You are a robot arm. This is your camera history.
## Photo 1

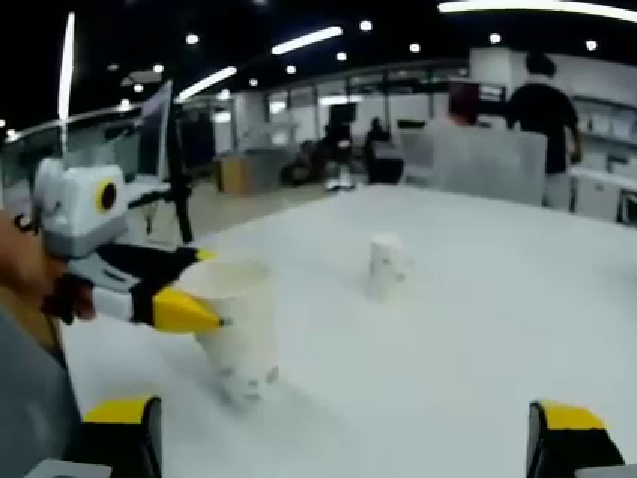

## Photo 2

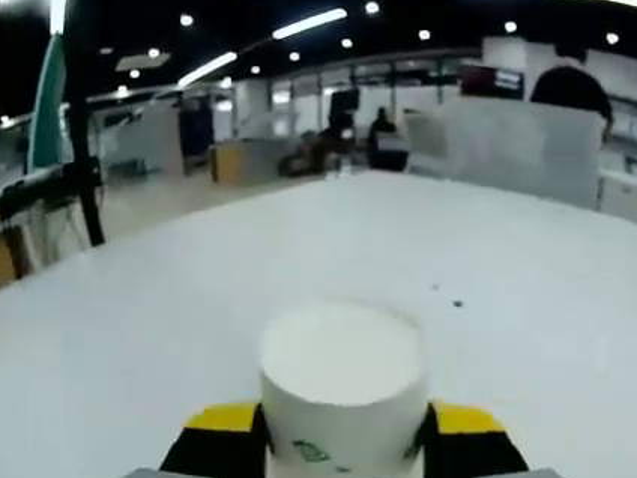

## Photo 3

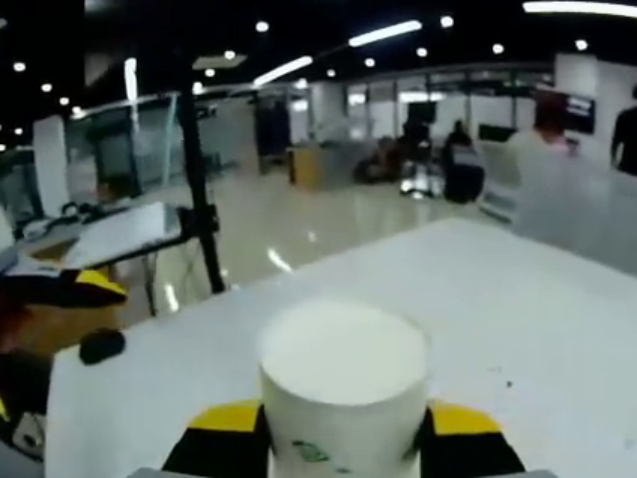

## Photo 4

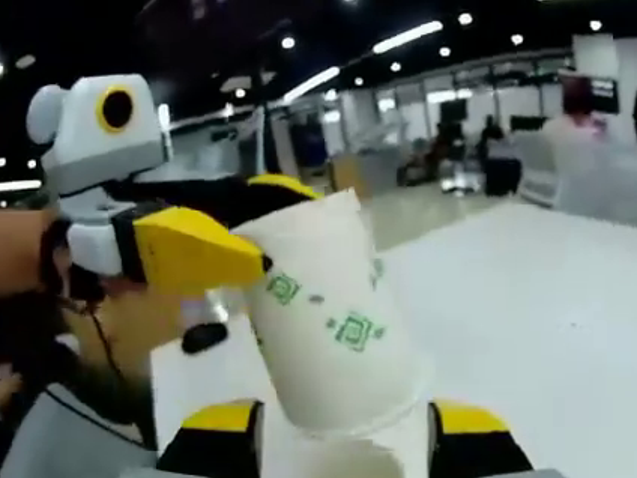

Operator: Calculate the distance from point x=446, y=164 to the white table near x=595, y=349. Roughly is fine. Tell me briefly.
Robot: Roughly 531 cm.
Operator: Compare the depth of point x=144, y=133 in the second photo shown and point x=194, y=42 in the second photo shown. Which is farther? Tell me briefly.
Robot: Point x=144, y=133 in the second photo shown is further.
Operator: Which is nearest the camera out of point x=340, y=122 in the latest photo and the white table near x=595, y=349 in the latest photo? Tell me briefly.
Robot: The white table near x=595, y=349 in the latest photo is closer to the camera.
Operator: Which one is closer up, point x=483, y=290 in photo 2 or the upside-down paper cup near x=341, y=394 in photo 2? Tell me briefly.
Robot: The closer one is the upside-down paper cup near x=341, y=394 in photo 2.
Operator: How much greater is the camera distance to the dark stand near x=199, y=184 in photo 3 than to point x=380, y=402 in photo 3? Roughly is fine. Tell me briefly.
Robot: 61 cm more distance.
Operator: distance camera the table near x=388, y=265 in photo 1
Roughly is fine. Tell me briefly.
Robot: Maybe 40 cm.
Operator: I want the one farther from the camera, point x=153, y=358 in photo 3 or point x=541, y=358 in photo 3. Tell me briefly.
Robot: Point x=153, y=358 in photo 3 sits farther back.
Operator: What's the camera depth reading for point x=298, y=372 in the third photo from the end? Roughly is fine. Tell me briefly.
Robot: The camera is 8 cm from point x=298, y=372 in the third photo from the end.
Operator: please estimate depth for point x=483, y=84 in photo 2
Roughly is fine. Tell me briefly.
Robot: Around 217 cm.
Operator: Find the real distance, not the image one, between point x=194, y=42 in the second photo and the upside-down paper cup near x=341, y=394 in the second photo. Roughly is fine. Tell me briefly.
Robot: Close to 561 cm.
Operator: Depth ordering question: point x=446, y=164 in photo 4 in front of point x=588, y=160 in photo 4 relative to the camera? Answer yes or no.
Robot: no
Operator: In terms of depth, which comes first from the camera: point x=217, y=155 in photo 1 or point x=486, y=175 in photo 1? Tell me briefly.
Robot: That's point x=486, y=175 in photo 1.
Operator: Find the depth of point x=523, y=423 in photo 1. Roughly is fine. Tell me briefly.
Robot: Close to 20 cm.
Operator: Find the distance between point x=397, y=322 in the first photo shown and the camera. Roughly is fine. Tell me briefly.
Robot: It's 37 cm away.
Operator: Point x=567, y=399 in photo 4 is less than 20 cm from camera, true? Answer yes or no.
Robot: no
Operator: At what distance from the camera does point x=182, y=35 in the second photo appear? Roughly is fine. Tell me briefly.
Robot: About 381 cm from the camera.
